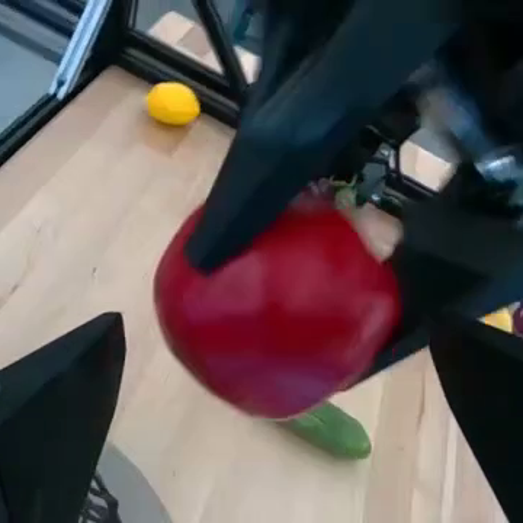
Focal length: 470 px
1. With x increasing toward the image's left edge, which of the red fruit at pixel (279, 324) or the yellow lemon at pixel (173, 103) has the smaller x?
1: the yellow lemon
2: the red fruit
2
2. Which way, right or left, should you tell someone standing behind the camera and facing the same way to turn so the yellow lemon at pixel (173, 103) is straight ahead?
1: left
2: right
1
